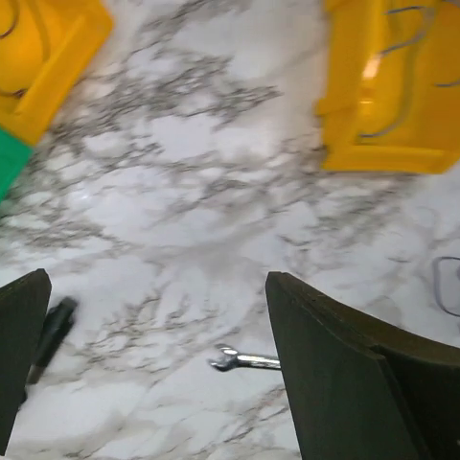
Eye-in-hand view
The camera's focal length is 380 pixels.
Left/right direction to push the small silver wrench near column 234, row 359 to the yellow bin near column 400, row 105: right.
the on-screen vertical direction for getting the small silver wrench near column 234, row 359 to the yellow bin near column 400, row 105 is up
